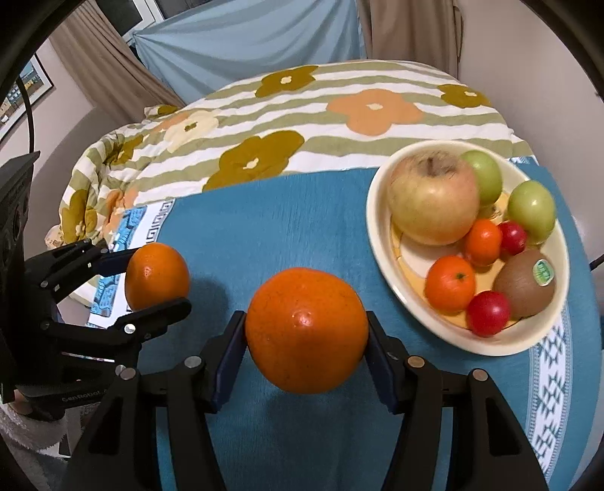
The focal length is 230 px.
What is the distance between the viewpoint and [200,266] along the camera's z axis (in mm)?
220

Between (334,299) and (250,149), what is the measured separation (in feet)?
2.04

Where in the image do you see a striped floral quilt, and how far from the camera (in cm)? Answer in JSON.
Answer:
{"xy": [302, 125], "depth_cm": 58.7}

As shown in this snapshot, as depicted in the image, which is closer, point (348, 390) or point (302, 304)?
point (302, 304)

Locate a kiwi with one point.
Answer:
[527, 283]

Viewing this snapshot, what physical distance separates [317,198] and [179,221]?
17.5 cm

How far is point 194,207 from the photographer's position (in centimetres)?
26.6

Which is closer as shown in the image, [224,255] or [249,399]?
[249,399]

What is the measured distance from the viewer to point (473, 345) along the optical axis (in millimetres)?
103

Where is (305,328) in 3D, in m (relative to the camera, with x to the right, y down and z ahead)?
(0.001, 0.027, 0.086)

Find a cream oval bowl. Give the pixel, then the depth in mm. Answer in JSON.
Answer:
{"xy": [378, 227], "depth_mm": 156}

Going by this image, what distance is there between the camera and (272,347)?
0.290 ft

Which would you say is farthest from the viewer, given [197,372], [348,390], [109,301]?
[109,301]

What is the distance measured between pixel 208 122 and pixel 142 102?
0.95 m

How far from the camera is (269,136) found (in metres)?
0.60

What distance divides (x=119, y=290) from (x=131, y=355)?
210 mm

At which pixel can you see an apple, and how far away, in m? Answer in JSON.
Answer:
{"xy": [434, 200], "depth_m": 0.122}

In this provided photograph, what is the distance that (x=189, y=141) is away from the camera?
72.7cm

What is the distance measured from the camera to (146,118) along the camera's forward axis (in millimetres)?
1104

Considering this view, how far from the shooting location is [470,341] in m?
0.10

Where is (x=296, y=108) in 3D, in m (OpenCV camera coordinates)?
(-0.021, -0.493, 0.645)

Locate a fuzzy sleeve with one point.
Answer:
(23, 438)
